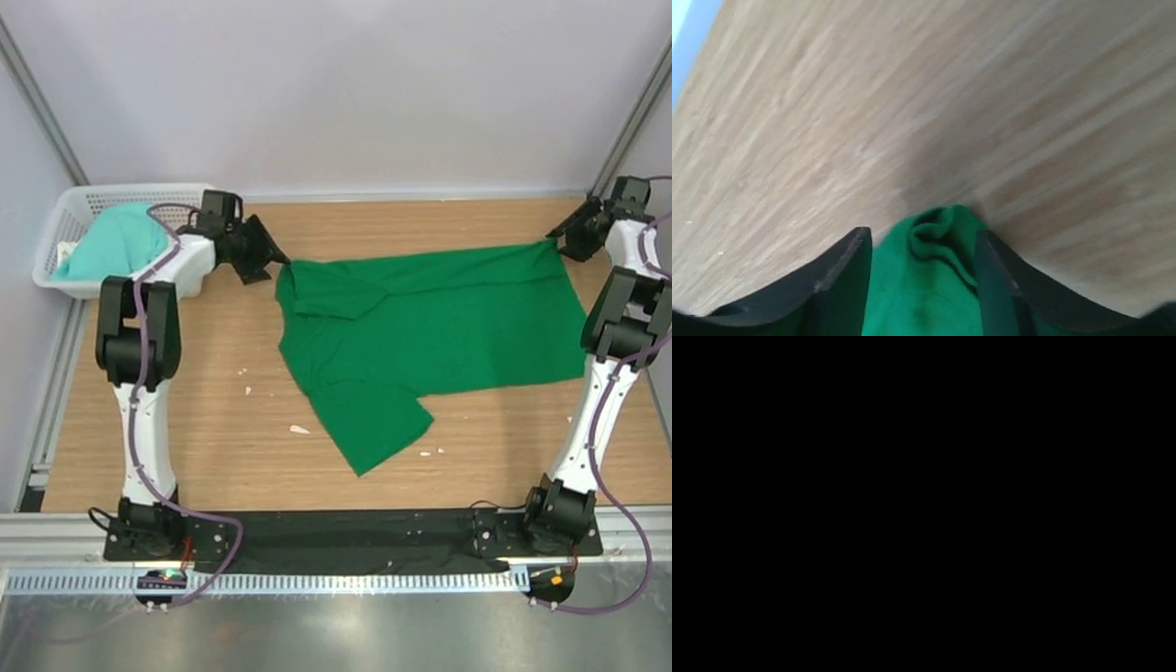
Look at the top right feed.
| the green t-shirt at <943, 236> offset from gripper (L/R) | Right: 0.8 centimeters. |
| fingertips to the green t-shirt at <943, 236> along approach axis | 0.6 centimeters. |
